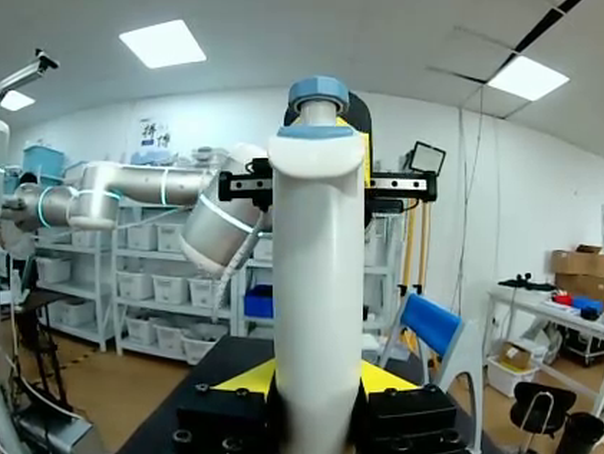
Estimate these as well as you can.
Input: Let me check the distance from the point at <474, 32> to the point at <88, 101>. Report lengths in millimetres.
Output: 3934 millimetres
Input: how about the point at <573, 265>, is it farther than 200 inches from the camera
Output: No
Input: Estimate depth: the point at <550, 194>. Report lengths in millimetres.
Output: 2654 millimetres
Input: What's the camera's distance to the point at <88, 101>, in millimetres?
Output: 2745 millimetres
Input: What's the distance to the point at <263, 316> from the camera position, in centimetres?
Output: 214.1 centimetres
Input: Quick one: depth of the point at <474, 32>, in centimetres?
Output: 155.5 centimetres
